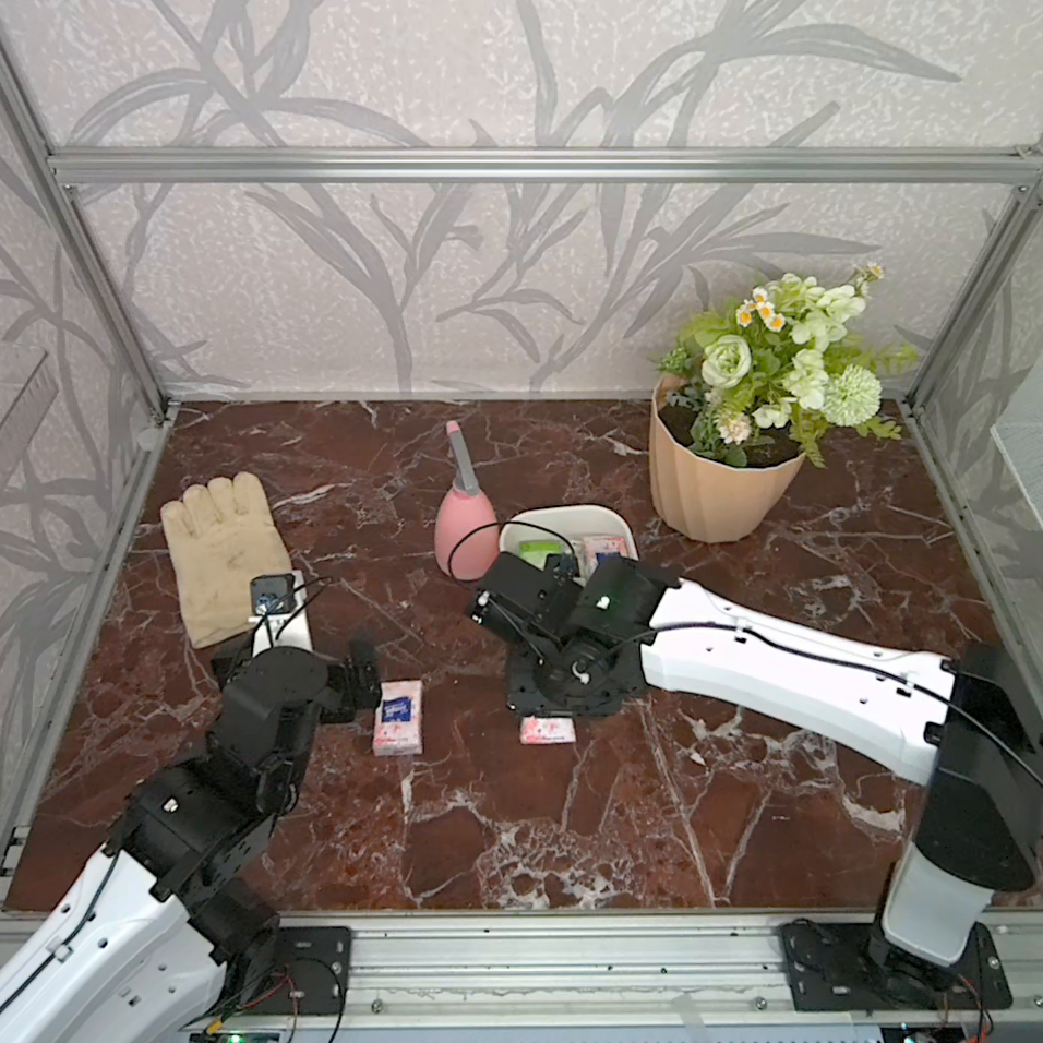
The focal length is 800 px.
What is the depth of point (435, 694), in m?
0.93
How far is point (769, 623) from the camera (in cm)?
51.9
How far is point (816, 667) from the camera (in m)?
0.49
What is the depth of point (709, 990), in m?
0.74
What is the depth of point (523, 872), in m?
0.81
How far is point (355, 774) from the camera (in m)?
0.87
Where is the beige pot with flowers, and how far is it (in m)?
(723, 462), 0.924 m
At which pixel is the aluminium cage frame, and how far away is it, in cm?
(465, 978), 75.7 cm
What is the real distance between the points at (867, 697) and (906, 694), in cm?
2.1
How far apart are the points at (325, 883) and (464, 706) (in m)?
0.23
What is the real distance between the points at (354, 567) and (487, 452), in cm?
26.0
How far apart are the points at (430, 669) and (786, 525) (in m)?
0.51
